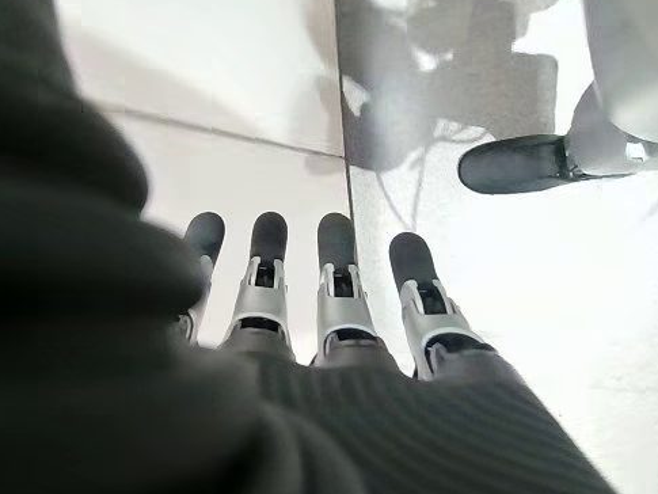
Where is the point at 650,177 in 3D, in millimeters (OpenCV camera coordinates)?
(355, -80, 503)

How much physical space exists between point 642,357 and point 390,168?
1.210 feet

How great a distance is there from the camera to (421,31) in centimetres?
55.8

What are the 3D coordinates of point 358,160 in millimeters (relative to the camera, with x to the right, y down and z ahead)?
(43, -128, 602)

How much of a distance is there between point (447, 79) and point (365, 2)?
16.4cm

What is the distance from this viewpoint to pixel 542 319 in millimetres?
562

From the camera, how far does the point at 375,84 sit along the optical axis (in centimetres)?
58.3

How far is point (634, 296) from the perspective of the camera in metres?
0.527

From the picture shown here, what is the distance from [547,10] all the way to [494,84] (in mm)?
98

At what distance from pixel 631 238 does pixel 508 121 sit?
192 mm

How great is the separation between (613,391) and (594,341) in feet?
0.209

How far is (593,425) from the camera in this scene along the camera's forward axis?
22.18 inches

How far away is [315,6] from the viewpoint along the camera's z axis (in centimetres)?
47.6

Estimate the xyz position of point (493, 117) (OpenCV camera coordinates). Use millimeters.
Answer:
(208, -167, 548)

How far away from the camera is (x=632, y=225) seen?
516mm

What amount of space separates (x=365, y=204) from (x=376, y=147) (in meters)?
0.084

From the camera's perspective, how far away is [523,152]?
0.504 m

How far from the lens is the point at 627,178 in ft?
1.672
